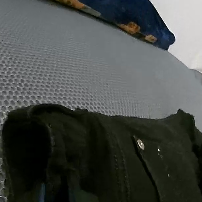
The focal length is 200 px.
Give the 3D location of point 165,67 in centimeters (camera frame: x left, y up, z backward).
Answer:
(-18.9, 9.6, -55.8)

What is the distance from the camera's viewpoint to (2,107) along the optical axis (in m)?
0.147

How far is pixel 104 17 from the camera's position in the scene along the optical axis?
45.9 cm

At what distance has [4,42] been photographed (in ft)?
0.660

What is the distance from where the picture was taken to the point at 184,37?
2.627 ft

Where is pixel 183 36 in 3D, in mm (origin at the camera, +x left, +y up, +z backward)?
(-363, 273, -790)

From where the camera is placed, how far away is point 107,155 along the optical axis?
13.7 centimetres

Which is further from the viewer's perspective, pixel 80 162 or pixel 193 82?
pixel 193 82

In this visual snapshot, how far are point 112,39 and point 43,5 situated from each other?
0.514 ft

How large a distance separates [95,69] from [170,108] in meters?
0.176

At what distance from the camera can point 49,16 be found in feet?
1.043

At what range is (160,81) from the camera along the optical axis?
1.429 feet

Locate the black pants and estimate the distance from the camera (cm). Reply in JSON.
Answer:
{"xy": [134, 163], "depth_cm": 15.5}

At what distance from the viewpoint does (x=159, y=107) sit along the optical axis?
33.8 centimetres

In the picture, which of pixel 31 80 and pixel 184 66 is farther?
pixel 184 66

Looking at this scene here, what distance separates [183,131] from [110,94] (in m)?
0.133

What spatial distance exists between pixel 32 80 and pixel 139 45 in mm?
403

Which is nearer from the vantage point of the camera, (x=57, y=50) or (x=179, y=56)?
(x=57, y=50)
